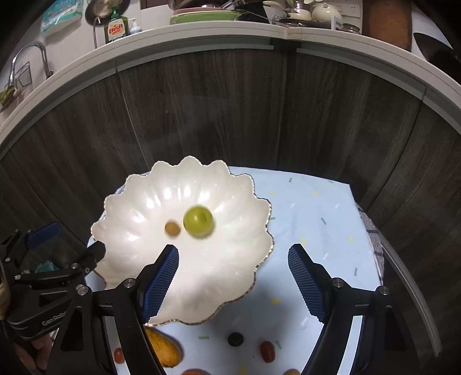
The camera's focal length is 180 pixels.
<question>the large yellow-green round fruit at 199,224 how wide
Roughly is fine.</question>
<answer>46 mm.</answer>
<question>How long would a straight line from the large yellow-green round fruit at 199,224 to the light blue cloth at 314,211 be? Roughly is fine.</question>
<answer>214 mm.</answer>
